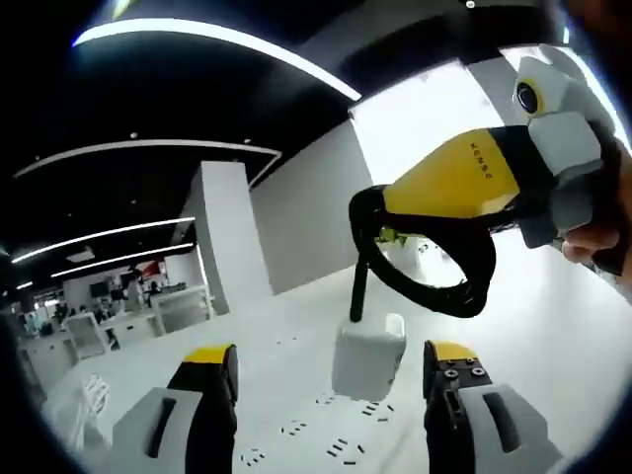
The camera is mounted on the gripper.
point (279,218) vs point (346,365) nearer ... point (346,365)
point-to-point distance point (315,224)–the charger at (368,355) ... 2.8 metres
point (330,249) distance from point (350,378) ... 2.7 metres
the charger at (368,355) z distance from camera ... 0.1 metres
